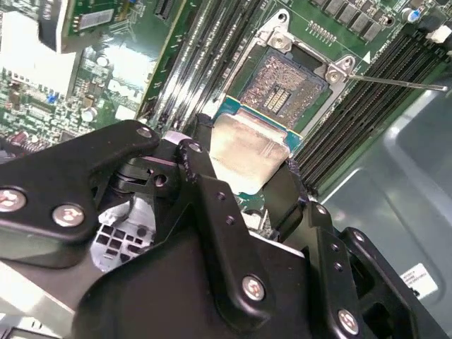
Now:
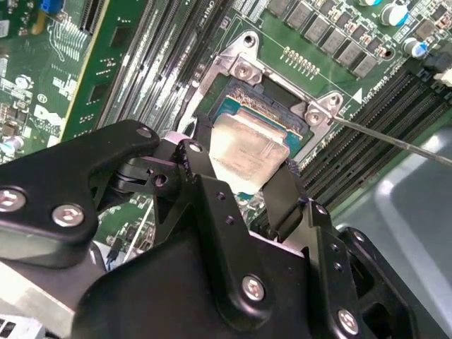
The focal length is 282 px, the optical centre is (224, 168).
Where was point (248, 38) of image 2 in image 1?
[281, 15]
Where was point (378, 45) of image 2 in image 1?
[381, 15]
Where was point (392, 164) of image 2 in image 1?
[397, 113]
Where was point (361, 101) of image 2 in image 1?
[369, 61]
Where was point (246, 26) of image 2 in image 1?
[279, 6]
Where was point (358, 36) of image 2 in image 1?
[365, 9]
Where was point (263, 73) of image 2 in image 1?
[292, 43]
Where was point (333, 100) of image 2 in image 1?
[347, 62]
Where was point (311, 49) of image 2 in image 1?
[329, 22]
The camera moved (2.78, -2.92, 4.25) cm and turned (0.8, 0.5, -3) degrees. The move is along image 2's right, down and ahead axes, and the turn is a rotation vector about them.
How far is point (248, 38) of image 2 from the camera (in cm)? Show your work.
Match in image 1: (281, 15)
Lens distortion: small
With the camera's turn undone = (281, 15) rotated by (-0.8, -0.5, 3) degrees = (286, 23)
Disparity in x = 286 - 248 = 38 px
Pixels from centre = 286 - 224 = 62 px
Depth = (focal length * move right - pixels from centre * move ahead) / disparity = (282 * 2.78 - 62 * 4.25) / 38 = (783.96 - 263.5) / 38 = 520.46 / 38 = 13.7 cm
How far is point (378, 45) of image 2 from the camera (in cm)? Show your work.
Match in image 1: (381, 15)
Lens distortion: small
With the camera's turn undone = (381, 15) rotated by (-0.8, -0.5, 3) degrees = (384, 29)
Disparity in y = 29 - 45 = -16 px
Pixels from centre = 29 - 168 = -139 px
Depth = (focal length * move down - pixels from centre * move ahead) / disparity = (282 * (-2.92) - (-139) * 4.25) / (-16) = (-823.44 - (-590.75)) / (-16) = -232.69 / (-16) = 14.5 cm
